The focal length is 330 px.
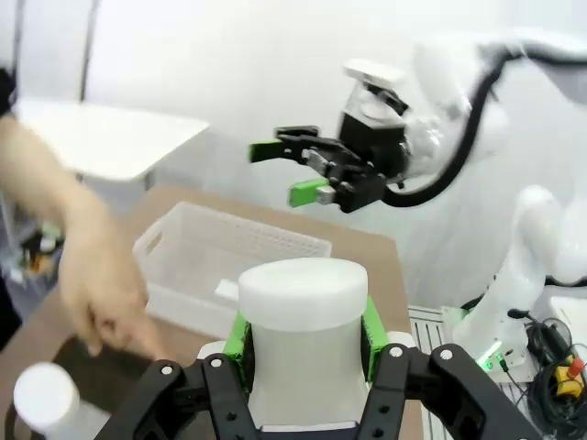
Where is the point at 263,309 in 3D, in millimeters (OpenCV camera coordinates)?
(-10, 29, 111)

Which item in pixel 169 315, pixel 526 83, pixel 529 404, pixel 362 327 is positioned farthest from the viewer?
pixel 526 83

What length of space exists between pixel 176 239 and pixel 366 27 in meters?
1.04

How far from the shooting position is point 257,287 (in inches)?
4.46

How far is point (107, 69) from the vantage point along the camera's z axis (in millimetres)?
1335

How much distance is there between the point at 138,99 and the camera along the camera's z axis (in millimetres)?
1382

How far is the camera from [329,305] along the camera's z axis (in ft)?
0.35

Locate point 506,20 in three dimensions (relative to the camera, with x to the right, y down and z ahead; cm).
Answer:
(85.9, -82.0, 95.8)

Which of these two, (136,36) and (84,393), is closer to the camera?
(84,393)

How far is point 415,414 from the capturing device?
1.307 feet

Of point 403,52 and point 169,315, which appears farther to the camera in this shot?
point 403,52

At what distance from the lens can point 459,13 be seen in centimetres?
99.5

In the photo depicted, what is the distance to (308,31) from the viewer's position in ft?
3.71

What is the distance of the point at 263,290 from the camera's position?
11.1 centimetres

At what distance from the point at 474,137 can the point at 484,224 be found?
1.37 metres

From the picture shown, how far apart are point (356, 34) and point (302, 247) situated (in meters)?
0.95

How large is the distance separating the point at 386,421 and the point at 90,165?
3.147 ft

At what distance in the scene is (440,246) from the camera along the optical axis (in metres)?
1.59

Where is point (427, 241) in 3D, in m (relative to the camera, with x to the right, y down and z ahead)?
(0.679, 0.086, 1.585)

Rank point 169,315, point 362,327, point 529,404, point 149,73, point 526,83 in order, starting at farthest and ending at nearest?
point 149,73 → point 526,83 → point 529,404 → point 169,315 → point 362,327

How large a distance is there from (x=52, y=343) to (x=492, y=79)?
676mm

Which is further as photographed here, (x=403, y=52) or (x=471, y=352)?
(x=403, y=52)

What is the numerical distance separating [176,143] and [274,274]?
1017mm
